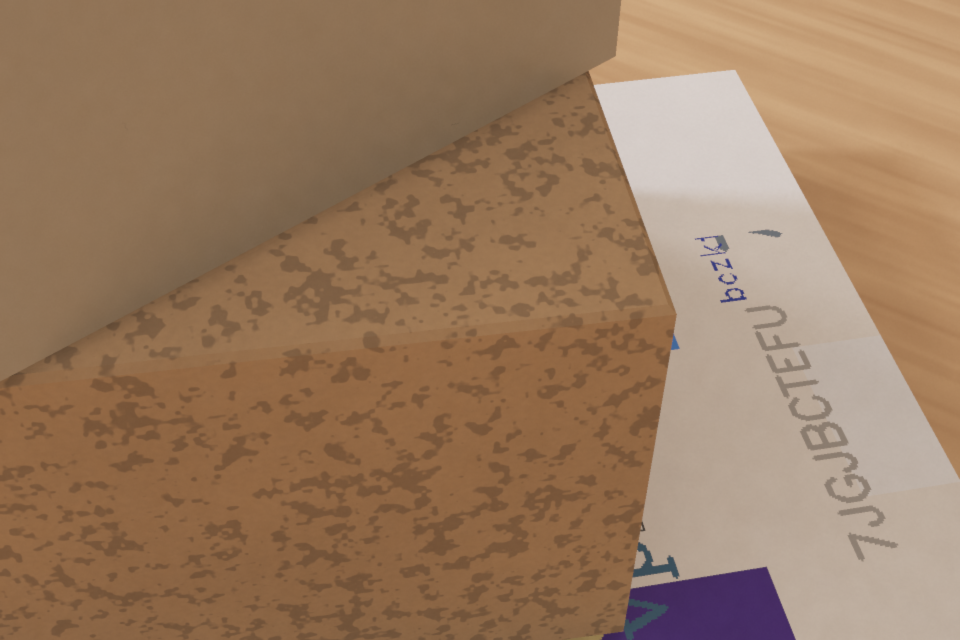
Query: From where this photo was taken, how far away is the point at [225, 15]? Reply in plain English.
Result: It's about 117 mm away.
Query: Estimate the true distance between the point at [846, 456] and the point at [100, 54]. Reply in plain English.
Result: Approximately 133 mm.
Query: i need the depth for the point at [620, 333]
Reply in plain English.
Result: Maybe 133 mm.
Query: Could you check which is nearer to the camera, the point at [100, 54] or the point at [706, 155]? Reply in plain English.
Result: The point at [100, 54] is closer.
